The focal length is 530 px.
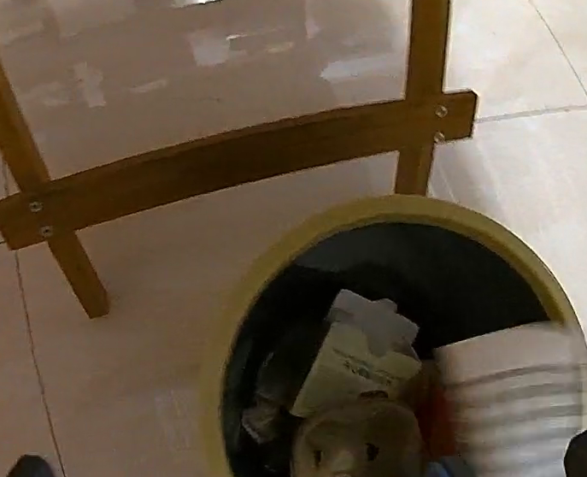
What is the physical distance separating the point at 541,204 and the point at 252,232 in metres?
0.348

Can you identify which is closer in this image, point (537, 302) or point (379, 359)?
point (537, 302)

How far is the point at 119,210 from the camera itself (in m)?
0.393

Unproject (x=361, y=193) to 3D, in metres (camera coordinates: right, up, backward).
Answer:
(0.073, 0.049, -0.565)

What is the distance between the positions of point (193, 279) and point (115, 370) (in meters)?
0.120

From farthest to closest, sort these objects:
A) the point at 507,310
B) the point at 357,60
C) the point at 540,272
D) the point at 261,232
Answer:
the point at 357,60
the point at 261,232
the point at 507,310
the point at 540,272

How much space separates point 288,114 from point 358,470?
39.3 cm

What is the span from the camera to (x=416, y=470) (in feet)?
1.195

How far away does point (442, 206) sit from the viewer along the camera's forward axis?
0.301m

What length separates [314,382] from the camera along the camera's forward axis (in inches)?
14.81

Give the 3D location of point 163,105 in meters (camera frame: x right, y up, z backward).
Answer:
(-0.145, 0.156, -0.581)

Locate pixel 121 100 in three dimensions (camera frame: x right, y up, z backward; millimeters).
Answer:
(-195, 166, -578)

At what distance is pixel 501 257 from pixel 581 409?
10.2 centimetres

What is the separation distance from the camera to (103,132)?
564mm

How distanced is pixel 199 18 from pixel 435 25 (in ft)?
1.135

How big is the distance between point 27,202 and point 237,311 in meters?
0.207

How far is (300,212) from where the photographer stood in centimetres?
55.2

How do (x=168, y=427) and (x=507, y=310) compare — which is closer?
(x=507, y=310)

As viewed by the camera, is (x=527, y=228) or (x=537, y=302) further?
(x=527, y=228)

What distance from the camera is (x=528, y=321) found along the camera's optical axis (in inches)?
12.40

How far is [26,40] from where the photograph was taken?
0.595 metres

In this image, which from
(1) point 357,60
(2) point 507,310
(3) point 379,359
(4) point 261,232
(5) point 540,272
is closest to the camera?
(5) point 540,272

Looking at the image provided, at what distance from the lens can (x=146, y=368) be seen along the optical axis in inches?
19.22
